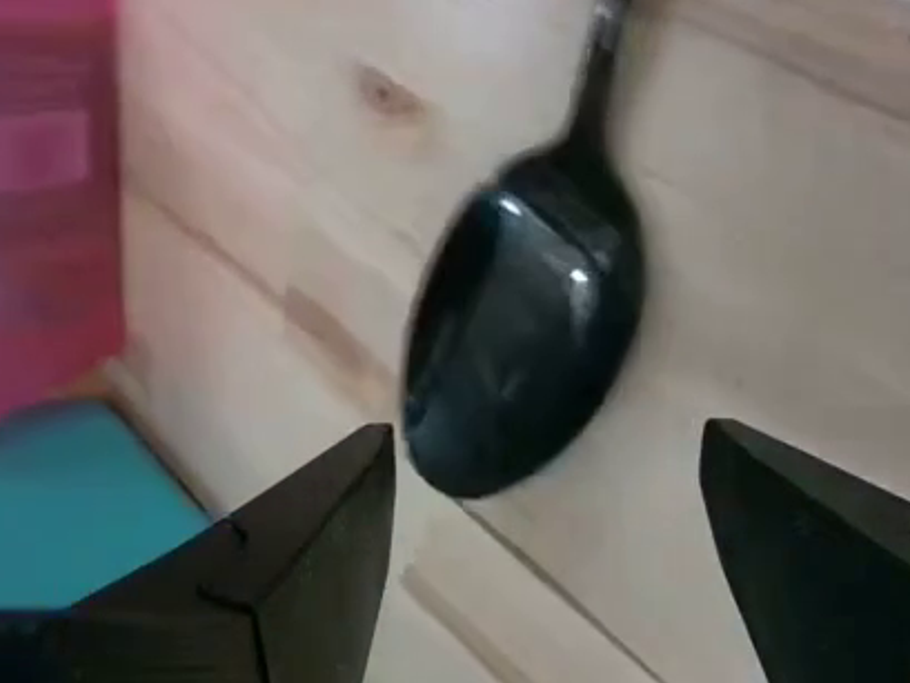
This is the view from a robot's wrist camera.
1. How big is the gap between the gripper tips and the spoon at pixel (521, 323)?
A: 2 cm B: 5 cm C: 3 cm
C
